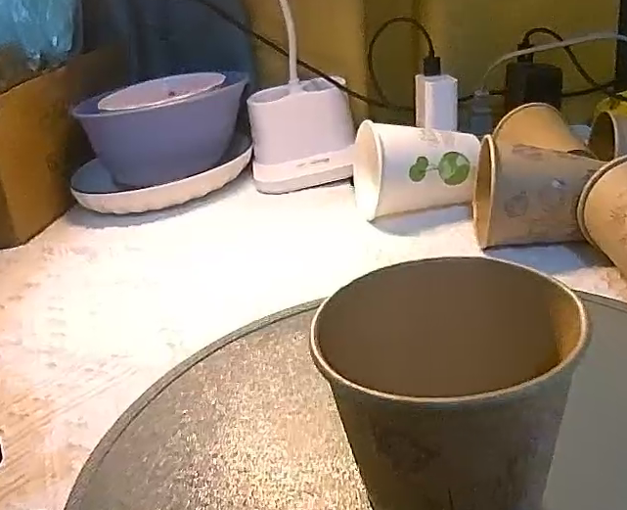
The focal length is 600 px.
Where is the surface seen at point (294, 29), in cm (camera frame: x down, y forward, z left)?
(-20.2, 52.0, 2.6)

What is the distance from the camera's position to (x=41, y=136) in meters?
0.511

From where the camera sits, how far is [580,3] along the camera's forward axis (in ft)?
1.547

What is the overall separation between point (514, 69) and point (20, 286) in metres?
0.436

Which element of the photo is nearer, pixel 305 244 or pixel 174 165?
pixel 305 244

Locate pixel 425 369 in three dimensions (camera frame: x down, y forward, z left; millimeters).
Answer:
(36, 187, -35)

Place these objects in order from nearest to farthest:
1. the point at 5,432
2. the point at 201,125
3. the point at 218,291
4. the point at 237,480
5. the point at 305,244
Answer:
1. the point at 237,480
2. the point at 5,432
3. the point at 218,291
4. the point at 305,244
5. the point at 201,125

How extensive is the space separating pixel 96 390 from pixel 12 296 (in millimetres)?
165

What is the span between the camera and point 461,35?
1.678 feet

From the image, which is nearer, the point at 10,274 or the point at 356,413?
the point at 356,413

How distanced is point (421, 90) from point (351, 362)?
385 millimetres

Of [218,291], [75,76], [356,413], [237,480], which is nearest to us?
[356,413]

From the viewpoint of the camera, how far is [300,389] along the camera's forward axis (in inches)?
10.72

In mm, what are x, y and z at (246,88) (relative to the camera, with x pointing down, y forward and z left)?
(-163, 579, 72)

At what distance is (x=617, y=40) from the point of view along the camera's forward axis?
0.488 metres

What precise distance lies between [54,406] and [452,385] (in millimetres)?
215

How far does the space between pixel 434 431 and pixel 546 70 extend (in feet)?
1.413

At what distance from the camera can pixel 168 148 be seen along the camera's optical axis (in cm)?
50.6

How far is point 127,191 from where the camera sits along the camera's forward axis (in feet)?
1.634

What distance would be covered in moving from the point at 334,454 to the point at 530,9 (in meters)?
0.432

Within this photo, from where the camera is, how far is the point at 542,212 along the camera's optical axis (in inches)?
13.67

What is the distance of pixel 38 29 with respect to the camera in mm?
541

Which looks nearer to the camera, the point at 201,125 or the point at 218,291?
the point at 218,291
